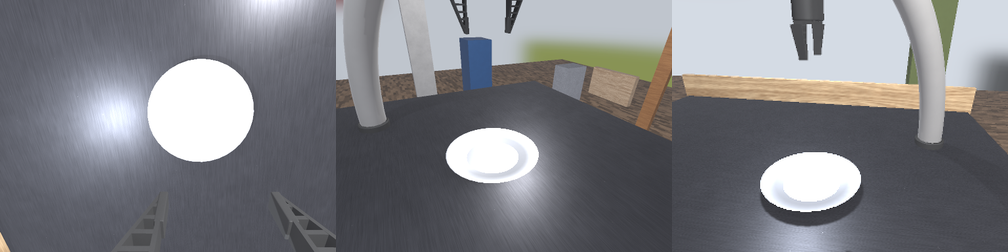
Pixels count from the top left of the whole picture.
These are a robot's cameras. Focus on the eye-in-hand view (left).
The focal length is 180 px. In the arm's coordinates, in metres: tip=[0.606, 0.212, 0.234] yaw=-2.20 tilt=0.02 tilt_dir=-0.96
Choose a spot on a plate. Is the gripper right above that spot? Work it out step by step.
Plate: pixel (200, 110)
Spot straight below the gripper: (197, 110)
Error right in the image ≈ 0.008 m
Error up in the image ≈ -0.001 m
Image right, in the arm's axes = (cos(yaw), sin(yaw)) = (cos(-2.20), sin(-2.20)) = (-0.589, -0.808)
Image up, in the arm's axes = (-sin(yaw), cos(yaw)) = (0.808, -0.589)
Move = error right * image right + error up * image up = 0.008 * (-0.589, -0.808) + (-0.001) * (0.808, -0.589) = (-0.006, -0.006) m
Target = tip + move = (0.606, 0.212) + (-0.006, -0.006) = (0.600, 0.206) m
Distance to move = sqrt((-0.006)^2 + (-0.006)^2) = 0.008 m
Lined up (within 0.02 m)? 0.008 < 0.02, so yes
